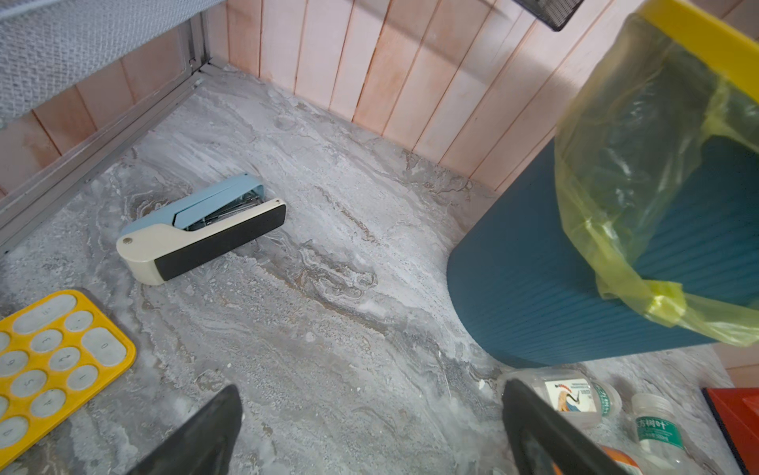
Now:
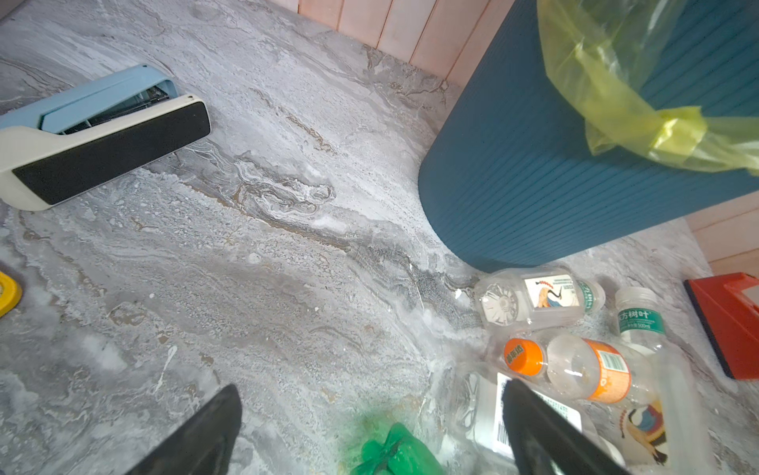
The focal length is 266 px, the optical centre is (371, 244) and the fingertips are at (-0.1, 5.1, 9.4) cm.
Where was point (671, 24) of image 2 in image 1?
[655, 225]
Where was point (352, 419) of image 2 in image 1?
out of view
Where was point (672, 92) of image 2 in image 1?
[660, 266]
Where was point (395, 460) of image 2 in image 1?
out of view
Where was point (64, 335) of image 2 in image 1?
[162, 396]
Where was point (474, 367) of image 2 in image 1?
[496, 463]
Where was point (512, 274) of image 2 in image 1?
[533, 375]
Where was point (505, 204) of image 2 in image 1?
[527, 314]
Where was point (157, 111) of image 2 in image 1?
[253, 213]
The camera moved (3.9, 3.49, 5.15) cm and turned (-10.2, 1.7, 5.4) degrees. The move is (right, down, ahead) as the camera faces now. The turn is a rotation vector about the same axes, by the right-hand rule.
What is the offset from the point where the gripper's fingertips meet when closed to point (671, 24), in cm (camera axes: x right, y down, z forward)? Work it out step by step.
Same point in image 1: (655, 225)
Lens distortion: small, but non-square pixels can throw off triangulation
Estimated depth ≈ 12.2 cm
Right of the camera ≈ 13.7 cm
Down from the camera ≈ -9.4 cm
Offset = (right, down, depth) - fingertips = (13.7, -9.4, 12.2) - (-0.1, 5.1, 9.4) = (13.8, -14.5, 2.8) cm
If I closed now, would that point be between the fingertips? no
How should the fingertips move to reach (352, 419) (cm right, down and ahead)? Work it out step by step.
Same point in image 1: out of view, so can't triangulate
Estimated depth ≈ 21.7 cm
Right of the camera ≈ -1.5 cm
Down from the camera ≈ 13.2 cm
Offset = (right, down, depth) - fingertips = (-1.5, 13.2, 21.7) - (-0.1, 5.1, 9.4) = (-1.4, 8.1, 12.3) cm
If I closed now, would that point be between the fingertips? no
